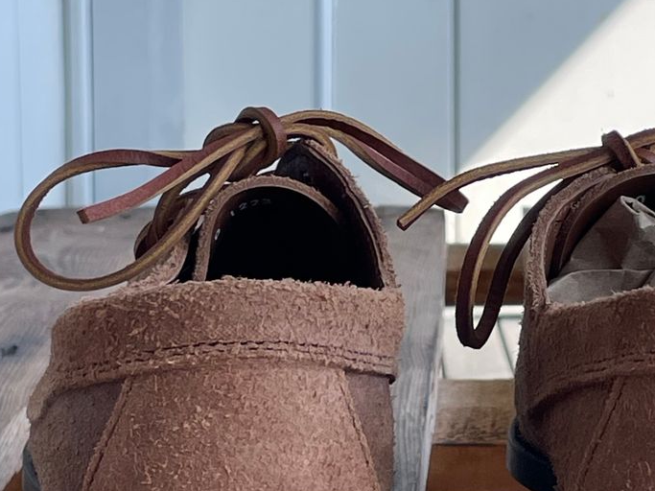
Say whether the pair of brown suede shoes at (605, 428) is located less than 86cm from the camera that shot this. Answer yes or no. yes
